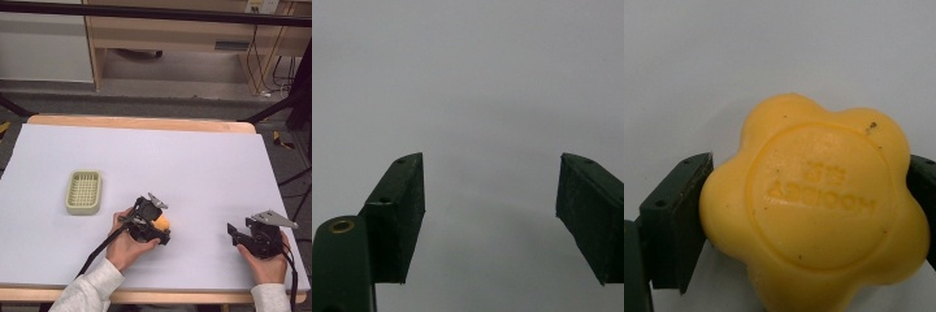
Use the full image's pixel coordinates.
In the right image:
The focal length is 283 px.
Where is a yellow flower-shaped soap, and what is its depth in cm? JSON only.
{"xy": [815, 205], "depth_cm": 6.3}
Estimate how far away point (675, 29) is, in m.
0.126
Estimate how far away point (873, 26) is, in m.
0.129
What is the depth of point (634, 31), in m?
0.126
